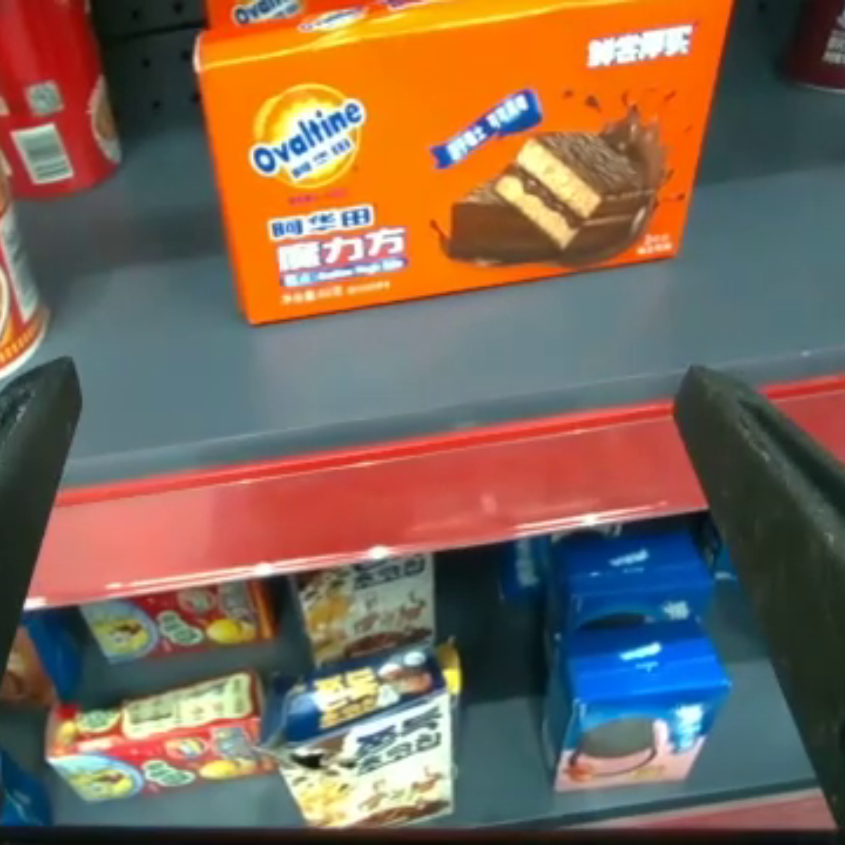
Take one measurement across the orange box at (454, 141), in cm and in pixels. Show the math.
True size ≈ 17.4 cm
Edges: (218, 180), (709, 100)
Size in the image = √((709 - 218)² + (180 - 100)²) = 497 px
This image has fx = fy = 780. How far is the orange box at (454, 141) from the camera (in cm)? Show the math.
Depth = focal length × true size / size in the image = 780 × 17.4 / 497 = 27.3 cm
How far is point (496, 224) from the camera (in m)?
0.293
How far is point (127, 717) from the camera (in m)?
0.551
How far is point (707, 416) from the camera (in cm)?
11.5
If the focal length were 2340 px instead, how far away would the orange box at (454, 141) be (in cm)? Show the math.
Depth = focal length × true size / size in the image = 2340 × 17.4 / 497 = 81.9 cm
